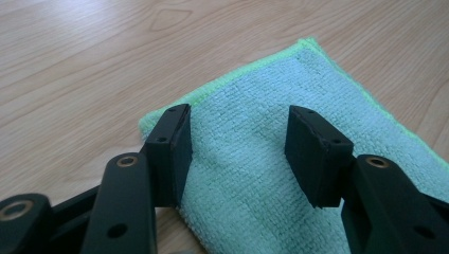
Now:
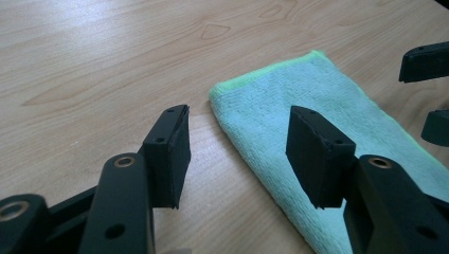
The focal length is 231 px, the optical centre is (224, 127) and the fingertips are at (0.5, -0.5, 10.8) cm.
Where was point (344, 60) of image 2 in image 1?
[349, 44]
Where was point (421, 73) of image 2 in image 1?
out of view
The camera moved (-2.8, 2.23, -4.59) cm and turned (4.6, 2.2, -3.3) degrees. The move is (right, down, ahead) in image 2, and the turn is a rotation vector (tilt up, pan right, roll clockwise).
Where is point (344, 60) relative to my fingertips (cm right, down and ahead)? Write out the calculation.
Match in image 1: (349, 44)
Lens distortion: small
Corrected for the turn = (349, 44) rotated by (-4.6, -2.2, 3.3) degrees = (339, 72)
Parallax in y = 72 - 60 = 12 px
Pixels from centre = 72 - 127 = -55 px
Depth = (focal length * move down - pixels from centre * move ahead) / parallax = (231 * 2.23 - (-55) * (-4.59)) / 12 = (515.13 - 252.45) / 12 = 262.68 / 12 = 21.9 cm
Right of the camera = (x - centre x) * depth / focal length = (344 - 224) * 21.9 / 231 = 11.4 cm
Down from the camera = (y - centre y) * depth / focal length = (60 - 127) * 21.9 / 231 = -6.4 cm
From the fingertips = (right, down, depth) - fingertips = (11.4, -6.4, 21.9) - (0.5, -0.5, 10.8) = (10.9, -5.9, 11.1) cm
Between the fingers? no
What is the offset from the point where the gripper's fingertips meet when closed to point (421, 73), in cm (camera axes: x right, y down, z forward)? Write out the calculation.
Match in image 1: out of view, so can't triangulate
Depth by eye ~ 16.8 cm
Right of the camera ~ 14.6 cm
Down from the camera ~ -4.0 cm
From the fingertips = (right, down, depth) - fingertips = (14.6, -4.0, 16.8) - (0.5, -0.5, 10.8) = (14.1, -3.5, 6.0) cm
Between the fingers? no
